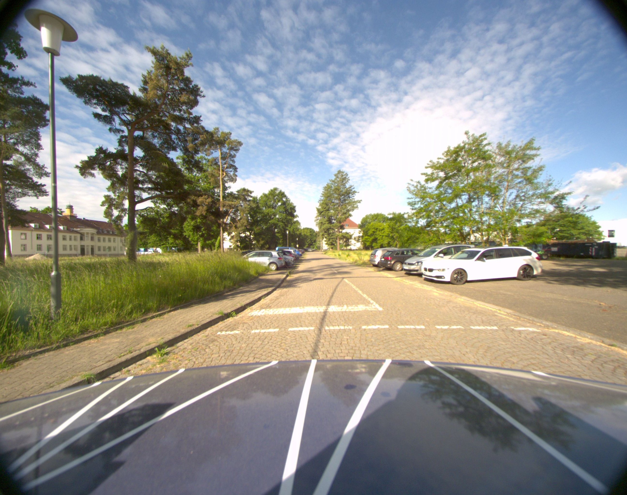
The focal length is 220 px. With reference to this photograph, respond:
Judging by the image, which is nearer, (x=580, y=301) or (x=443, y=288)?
(x=580, y=301)

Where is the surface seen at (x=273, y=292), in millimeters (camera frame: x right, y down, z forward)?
(-1589, 1644, 8604)

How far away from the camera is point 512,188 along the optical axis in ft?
54.9

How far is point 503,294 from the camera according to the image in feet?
24.8

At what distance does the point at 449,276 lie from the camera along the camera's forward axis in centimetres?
863

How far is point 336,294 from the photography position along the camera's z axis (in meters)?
7.99

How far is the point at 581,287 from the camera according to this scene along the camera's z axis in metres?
7.98

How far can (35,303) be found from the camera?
444 cm

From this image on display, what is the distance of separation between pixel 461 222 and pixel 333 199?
6456cm

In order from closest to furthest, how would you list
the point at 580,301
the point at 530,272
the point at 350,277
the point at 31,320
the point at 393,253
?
1. the point at 31,320
2. the point at 580,301
3. the point at 530,272
4. the point at 350,277
5. the point at 393,253

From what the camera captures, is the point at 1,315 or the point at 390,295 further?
the point at 390,295

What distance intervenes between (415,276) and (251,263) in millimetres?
9156

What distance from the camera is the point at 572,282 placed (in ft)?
29.1

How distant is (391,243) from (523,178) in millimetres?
54291

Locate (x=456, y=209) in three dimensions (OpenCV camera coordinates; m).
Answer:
(10.77, -3.10, 16.71)

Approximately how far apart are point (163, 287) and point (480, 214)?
20.7 m

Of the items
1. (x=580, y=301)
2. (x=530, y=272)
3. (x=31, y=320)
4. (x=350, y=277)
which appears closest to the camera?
(x=31, y=320)

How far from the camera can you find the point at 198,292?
6828 mm

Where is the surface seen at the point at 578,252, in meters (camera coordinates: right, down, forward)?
(26.19, 0.24, 21.83)

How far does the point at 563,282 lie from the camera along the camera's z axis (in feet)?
29.1

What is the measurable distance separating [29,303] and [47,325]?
5.28 feet

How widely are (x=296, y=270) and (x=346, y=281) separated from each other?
7.46 meters

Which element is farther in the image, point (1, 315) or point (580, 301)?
point (580, 301)
